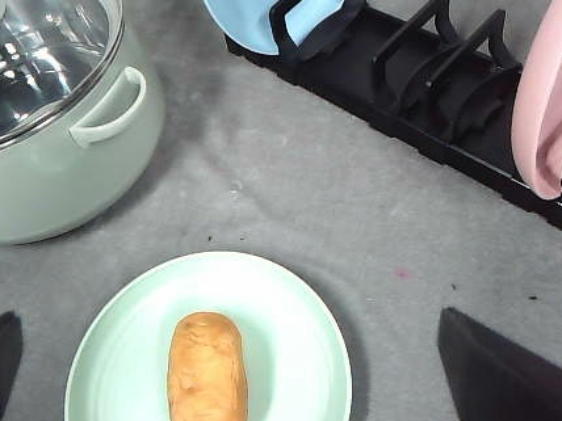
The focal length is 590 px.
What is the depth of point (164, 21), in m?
0.682
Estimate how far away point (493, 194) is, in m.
0.478
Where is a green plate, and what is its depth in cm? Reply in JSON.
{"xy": [114, 398], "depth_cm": 43.1}
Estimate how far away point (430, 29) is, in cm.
58.4
